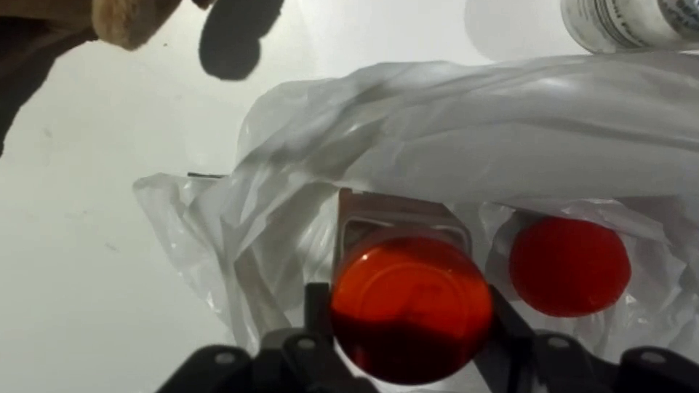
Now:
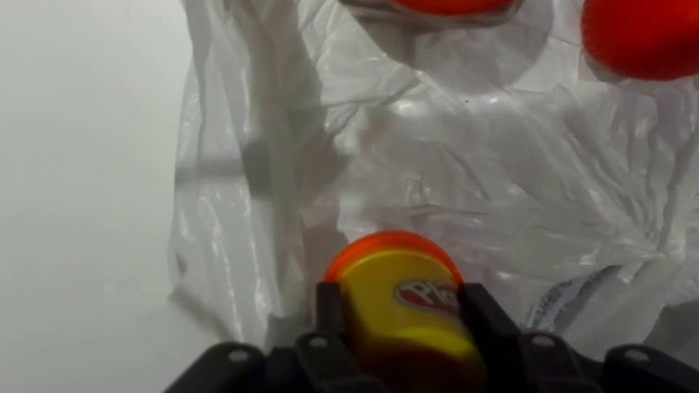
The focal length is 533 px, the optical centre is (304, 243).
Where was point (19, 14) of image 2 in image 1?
[94, 269]
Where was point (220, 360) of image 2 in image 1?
on the gripper
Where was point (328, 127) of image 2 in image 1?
hidden
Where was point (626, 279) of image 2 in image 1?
out of view
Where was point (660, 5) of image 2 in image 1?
[551, 284]
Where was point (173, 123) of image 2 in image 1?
[213, 336]
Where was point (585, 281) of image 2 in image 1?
out of view
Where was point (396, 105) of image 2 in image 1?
hidden
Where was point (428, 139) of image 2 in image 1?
hidden
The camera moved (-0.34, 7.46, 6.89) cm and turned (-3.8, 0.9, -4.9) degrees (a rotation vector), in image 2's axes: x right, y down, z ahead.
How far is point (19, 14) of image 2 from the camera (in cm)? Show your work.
Match in image 1: (94, 269)
Lens distortion: small
Without the rotation = (94, 269) rotated by (3.8, -0.9, 4.9) degrees = (84, 215)
Shift in y = 215 - 14 = 201 px
Pixels from centre = 215 - 243 = -28 px
Depth = (focal length * move down - pixels from centre * move ahead) / shift = (533 * 7.46 - (-28) * 6.89) / 201 = (3976.18 - (-192.92)) / 201 = 4169.1 / 201 = 20.7 cm
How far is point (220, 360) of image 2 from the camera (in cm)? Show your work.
Match in image 1: it moves with the camera, so can't triangulate
Depth by eye ~ 11.6 cm
